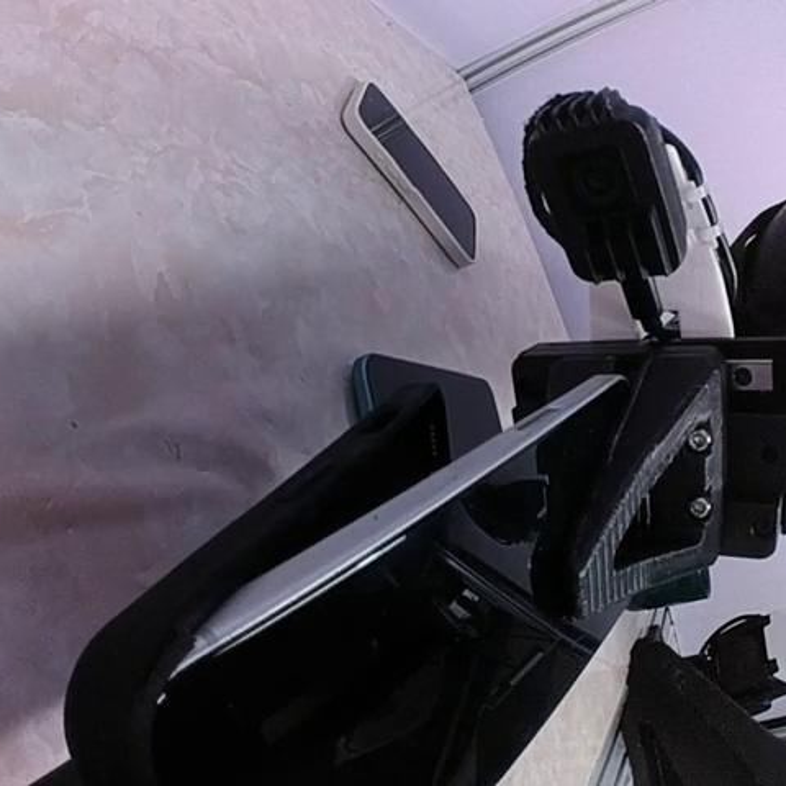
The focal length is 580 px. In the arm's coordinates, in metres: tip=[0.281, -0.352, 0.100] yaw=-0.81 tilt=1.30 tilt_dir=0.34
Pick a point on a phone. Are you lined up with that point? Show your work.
Phone: at (374, 123)
Where the gripper would land if lowered vertically: (427, 680)
Error right in the image ≈ 0.048 m, ignoring height (the point only appears left of the landing spot because of the viewpoint)
Error up in the image ≈ 0.339 m
Image right, in the arm's axes = (cos(yaw), sin(yaw)) = (cos(-0.81), sin(-0.81)) = (0.689, -0.724)
Image up, in the arm's axes = (-sin(yaw), cos(yaw)) = (0.724, 0.689)
Move = error right × image right + error up × image up = 0.048 × (0.689, -0.724) + 0.339 × (0.724, 0.689) = (0.279, 0.199) m
Goal = tip + move = (0.281, -0.352) + (0.279, 0.199) = (0.560, -0.153) m
Distance to move = √(0.279² + 0.199²) = 0.343 m
Lined up (within 0.02 m)? 0.343 ≥ 0.02, so no
